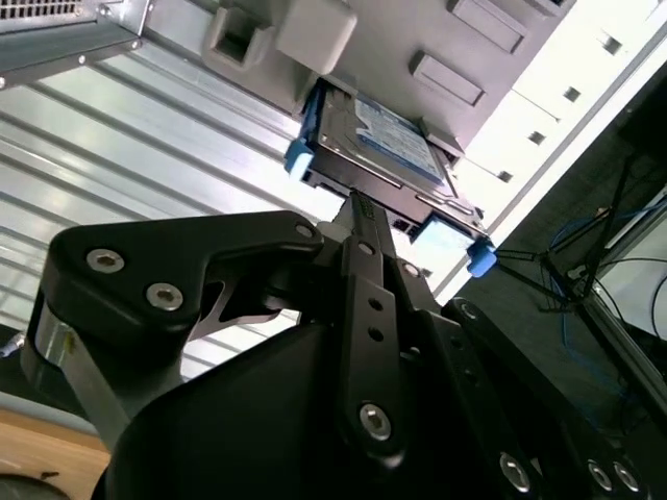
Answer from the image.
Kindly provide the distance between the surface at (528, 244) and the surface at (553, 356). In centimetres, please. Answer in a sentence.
In the real scene, the surface at (528, 244) and the surface at (553, 356) are separated by 56 centimeters, point to point.

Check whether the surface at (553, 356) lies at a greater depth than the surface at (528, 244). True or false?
True

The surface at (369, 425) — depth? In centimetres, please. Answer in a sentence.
The surface at (369, 425) has a depth from the camera of 6 centimeters.

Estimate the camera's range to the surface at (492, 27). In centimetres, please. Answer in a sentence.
Along the camera's viewing axis, the surface at (492, 27) is 28 centimeters out.

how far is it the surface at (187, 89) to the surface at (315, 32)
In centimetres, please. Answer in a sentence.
From the surface at (187, 89) to the surface at (315, 32) it is 19 centimeters.

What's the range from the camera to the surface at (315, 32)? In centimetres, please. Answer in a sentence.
The surface at (315, 32) appears at a camera distance of 17 centimeters.

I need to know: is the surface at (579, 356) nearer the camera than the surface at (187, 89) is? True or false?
False

